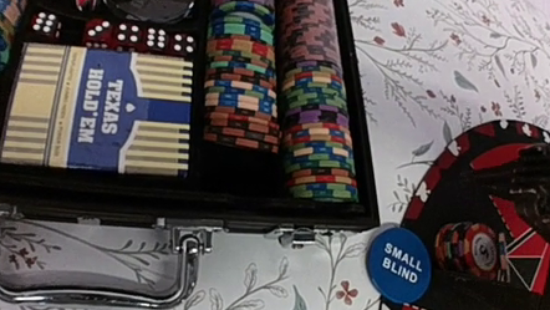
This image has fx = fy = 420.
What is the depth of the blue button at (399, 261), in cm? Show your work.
Actual size ≈ 4.8 cm
Opposite edges: (399, 228), (399, 303)
Size in pixels = 303 − 228 = 75 px
Distance = focal length × actual size ÷ size in pixels = 420 × 4.8 ÷ 75 = 26.9 cm
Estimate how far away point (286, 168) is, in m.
0.216
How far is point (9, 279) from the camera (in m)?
0.157
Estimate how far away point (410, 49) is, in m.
0.350
